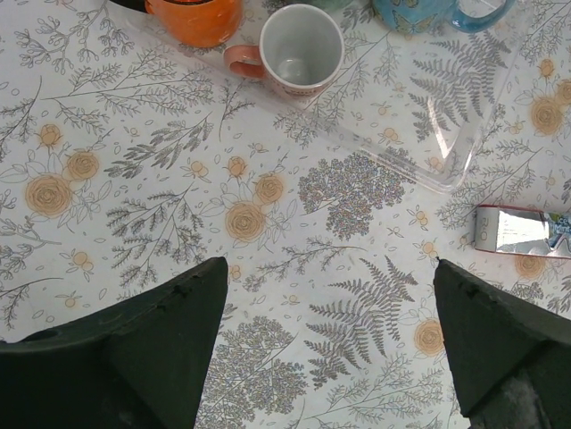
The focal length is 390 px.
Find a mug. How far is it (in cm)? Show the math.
Position in the image: (202, 21)
Edges: (162, 23), (239, 23)
Apparent size = 239 - 162 = 77 px
Physical size ~ 6.9 cm
Distance = focal length * physical size / apparent size = 390 * 6.9 / 77 = 34.9 cm
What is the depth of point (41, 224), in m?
0.357
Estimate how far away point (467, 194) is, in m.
0.433
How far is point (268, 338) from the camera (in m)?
0.395
